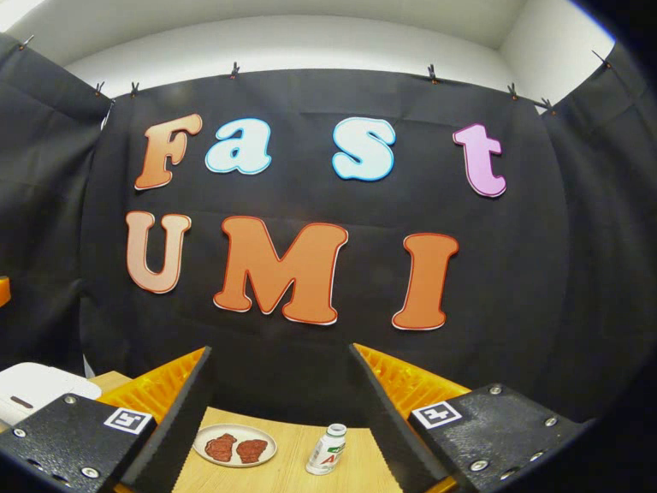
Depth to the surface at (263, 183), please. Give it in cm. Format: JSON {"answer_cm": 76.1}
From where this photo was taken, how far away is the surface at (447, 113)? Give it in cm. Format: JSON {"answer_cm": 76.5}
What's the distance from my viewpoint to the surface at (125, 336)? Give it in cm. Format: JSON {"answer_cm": 74.0}
